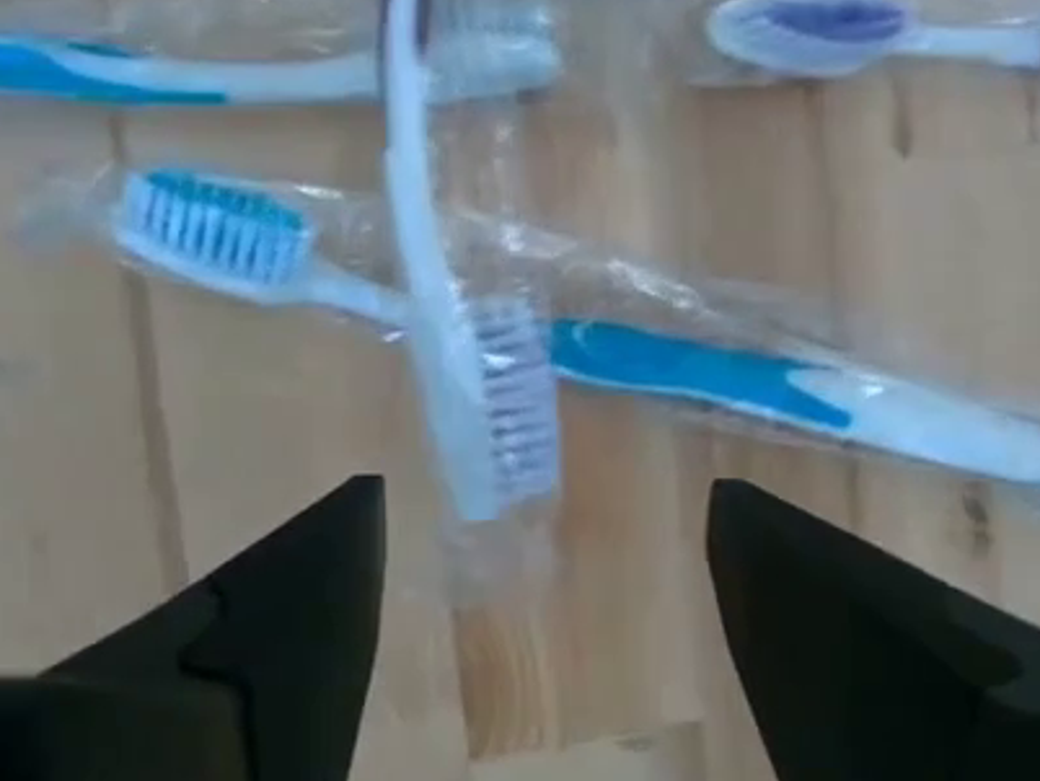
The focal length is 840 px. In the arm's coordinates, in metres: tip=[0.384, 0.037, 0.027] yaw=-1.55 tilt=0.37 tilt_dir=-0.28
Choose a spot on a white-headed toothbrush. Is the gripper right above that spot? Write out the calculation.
White-headed toothbrush: pixel (466, 391)
Spot straight below the gripper: (507, 475)
Offset right in the picture ~ -0.007 m
Offset up in the picture ~ 0.014 m
Picture right, in the arm's axes = (cos(yaw), sin(yaw)) = (cos(-1.55), sin(-1.55)) = (0.021, -1.000)
Picture up, in the arm's axes = (-sin(yaw), cos(yaw)) = (1.000, 0.021)
Move = offset right * picture right + offset up * picture up = -0.007 * (0.021, -1.000) + 0.014 * (1.000, 0.021) = (0.014, 0.007) m
Goal = tip + move = (0.384, 0.037) + (0.014, 0.007) = (0.398, 0.044) m
Distance to move = sqrt(0.014**2 + 0.007**2) = 0.016 m
Lined up (within 0.02 m)? 0.016 < 0.02, so yes
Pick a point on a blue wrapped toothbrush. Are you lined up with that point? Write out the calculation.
Blue wrapped toothbrush: pixel (679, 365)
Spot straight below the gripper: (507, 475)
Offset right in the picture ~ 0.030 m
Offset up in the picture ~ 0.018 m
Picture right, in the arm's axes = (cos(yaw), sin(yaw)) = (cos(-1.55), sin(-1.55)) = (0.021, -1.000)
Picture up, in the arm's axes = (-sin(yaw), cos(yaw)) = (1.000, 0.021)
Move = offset right * picture right + offset up * picture up = 0.030 * (0.021, -1.000) + 0.018 * (1.000, 0.021) = (0.019, -0.030) m
Goal = tip + move = (0.384, 0.037) + (0.019, -0.030) = (0.403, 0.007) m
Distance to move = sqrt(0.019**2 + (-0.030)**2) = 0.036 m
Lined up (within 0.02 m)? 0.036 >= 0.02, so no
